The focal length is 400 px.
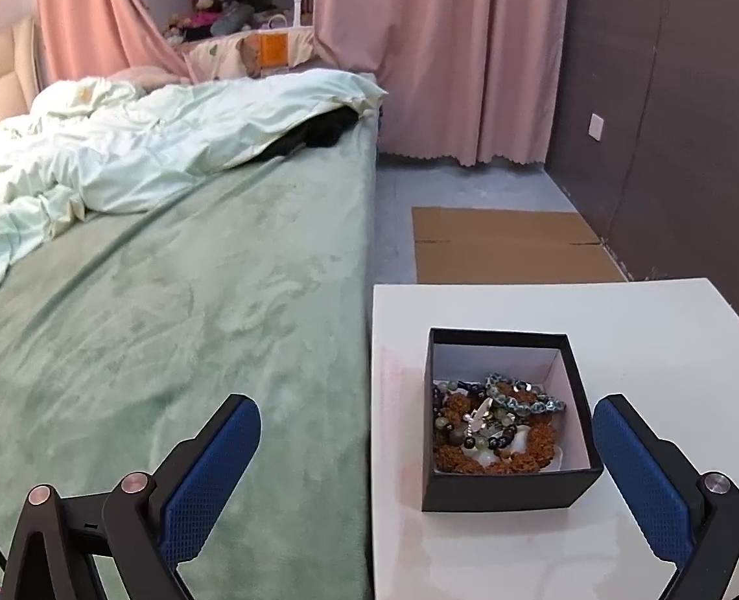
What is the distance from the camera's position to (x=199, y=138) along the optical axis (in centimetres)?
65.8

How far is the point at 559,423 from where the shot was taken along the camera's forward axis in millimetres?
251

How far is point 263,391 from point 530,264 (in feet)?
3.422

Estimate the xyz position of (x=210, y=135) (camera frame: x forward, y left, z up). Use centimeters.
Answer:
(65.8, 30.5, 29.7)

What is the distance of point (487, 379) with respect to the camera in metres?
0.278

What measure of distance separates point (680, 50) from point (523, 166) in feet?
3.648

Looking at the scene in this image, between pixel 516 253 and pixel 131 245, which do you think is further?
pixel 516 253

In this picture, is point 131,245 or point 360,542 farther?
point 131,245

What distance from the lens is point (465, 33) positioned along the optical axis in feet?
4.184

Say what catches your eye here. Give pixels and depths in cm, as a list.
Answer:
- matt black card box [509, 488]: 19.8 cm

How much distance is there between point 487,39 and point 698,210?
1065 millimetres

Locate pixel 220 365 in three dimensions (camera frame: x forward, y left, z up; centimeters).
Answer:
(33.0, 13.2, -5.8)

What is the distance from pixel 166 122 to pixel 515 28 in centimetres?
132.3

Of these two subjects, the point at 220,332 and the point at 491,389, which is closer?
the point at 491,389

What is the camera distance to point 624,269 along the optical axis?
1093 mm

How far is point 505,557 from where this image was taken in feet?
0.654

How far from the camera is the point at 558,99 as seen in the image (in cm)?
147.8

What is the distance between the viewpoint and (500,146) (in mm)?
1623
